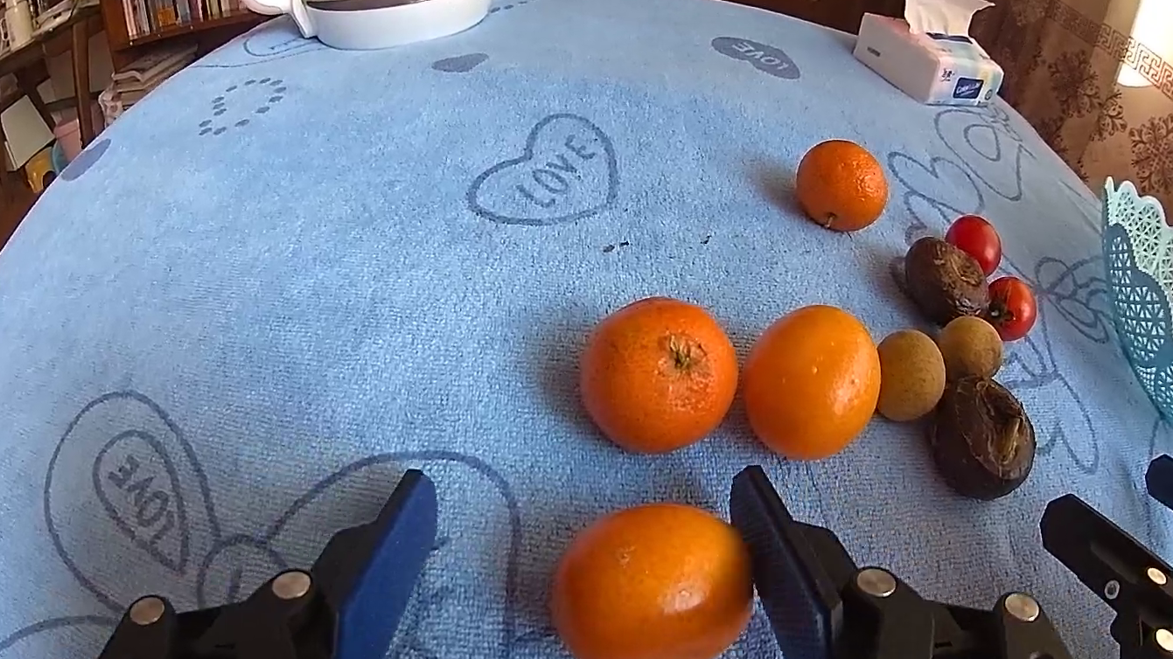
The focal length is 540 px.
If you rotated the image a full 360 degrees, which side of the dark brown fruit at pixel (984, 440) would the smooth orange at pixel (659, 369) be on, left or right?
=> Left.
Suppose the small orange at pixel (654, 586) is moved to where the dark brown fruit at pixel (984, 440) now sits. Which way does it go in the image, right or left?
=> Right.
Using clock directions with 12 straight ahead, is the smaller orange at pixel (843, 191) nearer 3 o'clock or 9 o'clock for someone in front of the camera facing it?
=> 9 o'clock.
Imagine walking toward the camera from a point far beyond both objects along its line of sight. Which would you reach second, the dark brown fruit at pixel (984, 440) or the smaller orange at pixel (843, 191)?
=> The dark brown fruit.
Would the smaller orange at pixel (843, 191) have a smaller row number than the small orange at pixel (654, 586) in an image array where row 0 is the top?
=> Yes.
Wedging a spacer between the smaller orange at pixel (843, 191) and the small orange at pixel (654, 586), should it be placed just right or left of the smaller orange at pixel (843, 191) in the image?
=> Left.
